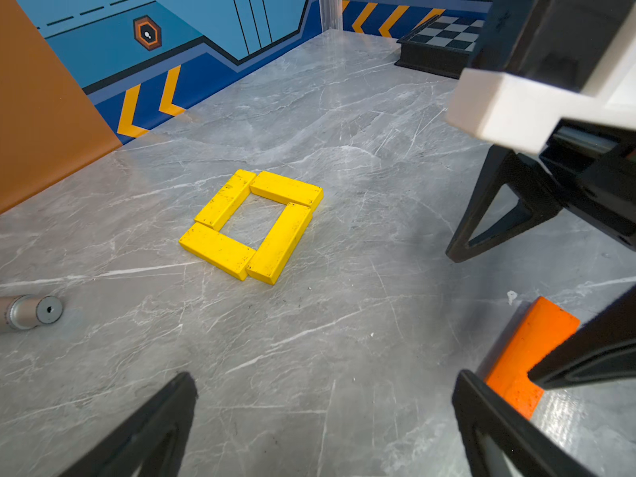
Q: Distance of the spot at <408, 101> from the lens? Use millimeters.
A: About 440 mm from the camera.
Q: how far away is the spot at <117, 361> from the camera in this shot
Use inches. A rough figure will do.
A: 10 in.
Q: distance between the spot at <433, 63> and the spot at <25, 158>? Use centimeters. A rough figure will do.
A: Straight line: 69 cm.
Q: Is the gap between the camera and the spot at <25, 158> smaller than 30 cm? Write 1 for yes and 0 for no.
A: 0
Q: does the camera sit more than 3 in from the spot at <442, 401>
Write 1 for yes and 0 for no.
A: 1
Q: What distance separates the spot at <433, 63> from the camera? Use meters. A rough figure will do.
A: Depth: 0.48 m.
